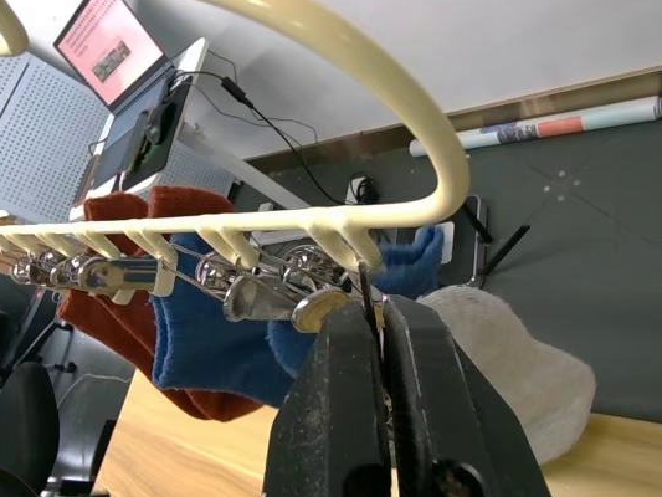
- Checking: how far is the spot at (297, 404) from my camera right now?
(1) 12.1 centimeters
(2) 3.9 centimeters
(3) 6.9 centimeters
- (3)
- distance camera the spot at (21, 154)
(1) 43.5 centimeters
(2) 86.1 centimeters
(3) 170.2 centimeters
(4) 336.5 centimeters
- (3)
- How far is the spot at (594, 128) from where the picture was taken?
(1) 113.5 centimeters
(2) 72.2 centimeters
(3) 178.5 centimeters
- (1)
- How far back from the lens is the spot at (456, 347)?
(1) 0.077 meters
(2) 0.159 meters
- (1)
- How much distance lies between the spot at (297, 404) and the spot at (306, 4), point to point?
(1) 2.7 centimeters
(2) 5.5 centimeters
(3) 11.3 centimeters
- (2)
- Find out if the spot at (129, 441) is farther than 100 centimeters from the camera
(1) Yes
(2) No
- (2)
